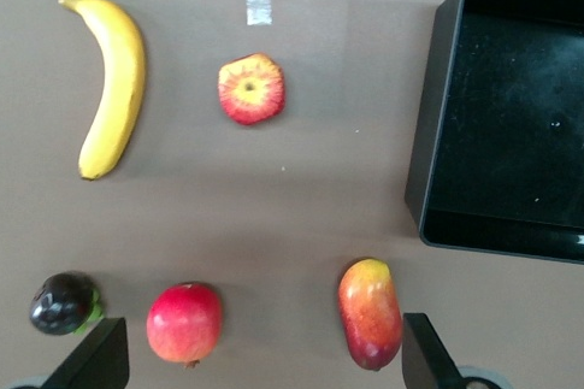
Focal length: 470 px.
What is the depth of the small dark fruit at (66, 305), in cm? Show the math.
Physical size ~ 6.2 cm
Edge pixels: (66, 272), (66, 334)
Size in the image = 334 - 272 = 62 px
Distance = focal length * physical size / size in the image = 470 * 6.2 / 62 = 47.0 cm
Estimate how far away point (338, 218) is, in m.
0.516
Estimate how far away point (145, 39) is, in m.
0.485
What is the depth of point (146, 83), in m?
0.492
